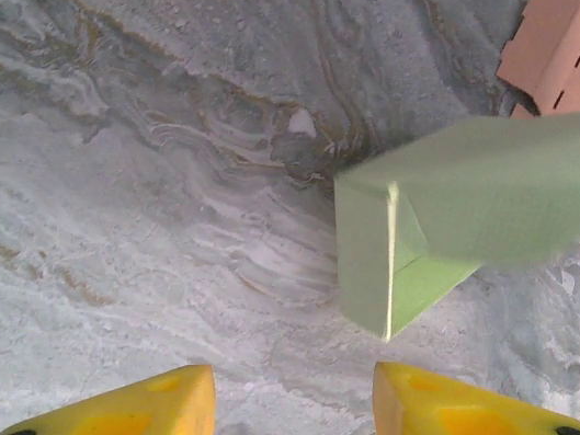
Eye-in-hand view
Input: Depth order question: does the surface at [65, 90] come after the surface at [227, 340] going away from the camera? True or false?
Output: false
